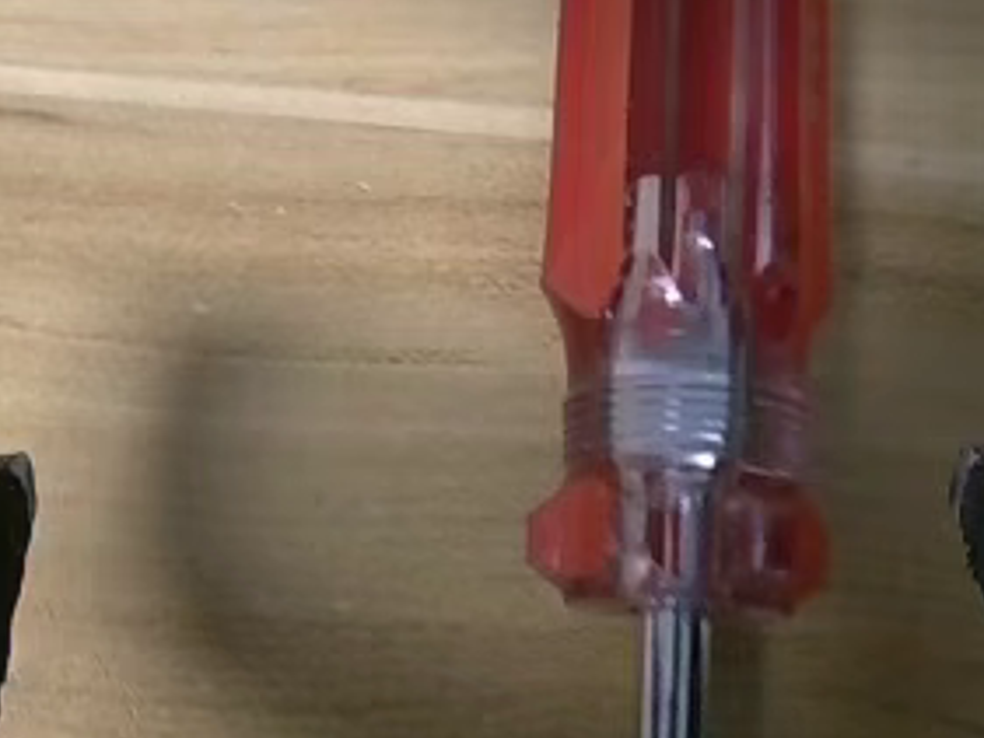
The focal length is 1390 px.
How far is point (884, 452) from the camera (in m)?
0.12
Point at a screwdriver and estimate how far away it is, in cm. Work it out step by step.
Location: (688, 243)
Edges: (566, 416), (808, 419)
Span in the image = √((808 − 566)² + (419 − 416)²) = 242 px
Actual span ≈ 2.0 cm
Distance = focal length × actual span / span in the image = 1390 × 2.0 / 242 = 11.5 cm
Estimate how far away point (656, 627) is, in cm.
10.7
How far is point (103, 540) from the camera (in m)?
0.13
